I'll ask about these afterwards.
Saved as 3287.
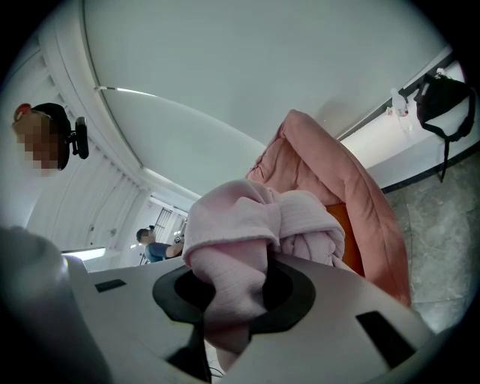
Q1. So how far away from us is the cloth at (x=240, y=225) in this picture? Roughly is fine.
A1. 8 cm

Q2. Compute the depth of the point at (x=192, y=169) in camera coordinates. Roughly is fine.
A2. 142 cm

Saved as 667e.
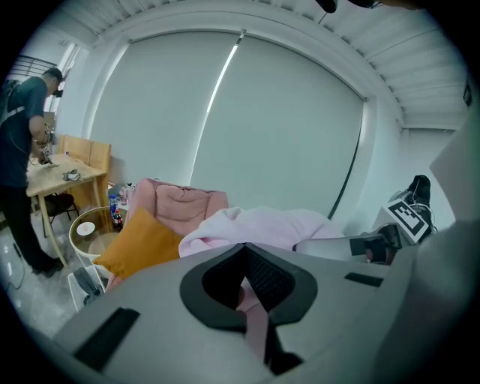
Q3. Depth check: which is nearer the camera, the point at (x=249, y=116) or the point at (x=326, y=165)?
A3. the point at (x=249, y=116)

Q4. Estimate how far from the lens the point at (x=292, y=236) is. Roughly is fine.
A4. 13 cm

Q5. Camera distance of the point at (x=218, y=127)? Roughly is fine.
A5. 91 cm

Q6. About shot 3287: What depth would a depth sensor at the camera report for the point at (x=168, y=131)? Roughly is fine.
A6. 91 cm

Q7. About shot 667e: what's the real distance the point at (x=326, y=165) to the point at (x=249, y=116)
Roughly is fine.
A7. 96 cm

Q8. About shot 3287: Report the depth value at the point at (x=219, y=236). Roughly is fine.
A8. 7 cm

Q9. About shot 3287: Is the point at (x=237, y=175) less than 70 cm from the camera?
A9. nope

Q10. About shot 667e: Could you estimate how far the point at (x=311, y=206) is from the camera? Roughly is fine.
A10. 118 cm

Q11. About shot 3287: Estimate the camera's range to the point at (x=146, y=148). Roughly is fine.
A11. 130 cm

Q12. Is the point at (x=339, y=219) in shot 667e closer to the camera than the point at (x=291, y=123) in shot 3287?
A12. nope

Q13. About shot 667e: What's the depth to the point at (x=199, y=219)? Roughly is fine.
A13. 77 cm

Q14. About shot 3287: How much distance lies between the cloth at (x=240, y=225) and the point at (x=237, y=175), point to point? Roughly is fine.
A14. 117 cm

